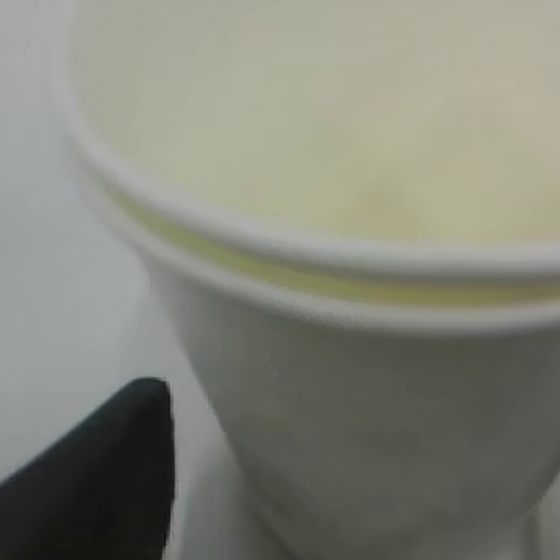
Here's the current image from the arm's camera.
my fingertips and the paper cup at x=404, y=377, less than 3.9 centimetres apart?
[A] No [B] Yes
[A] No

